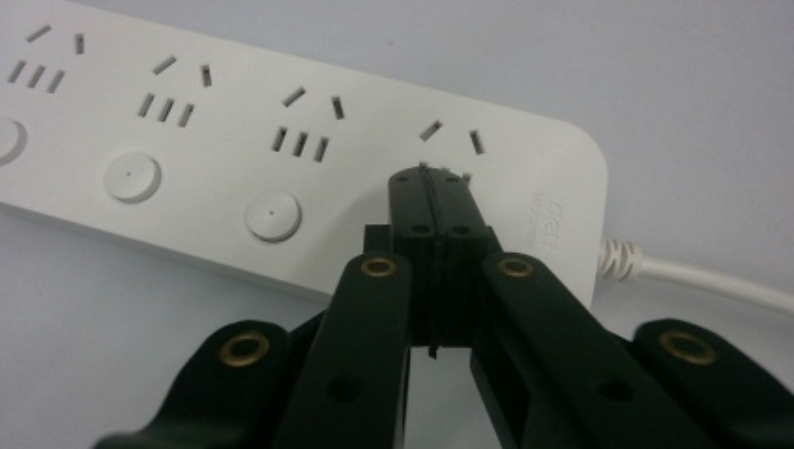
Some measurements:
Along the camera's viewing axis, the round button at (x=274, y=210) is 11.1 centimetres out.
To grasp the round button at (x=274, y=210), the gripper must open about 1.4 centimetres.
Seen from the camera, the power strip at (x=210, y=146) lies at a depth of 11.7 centimetres.
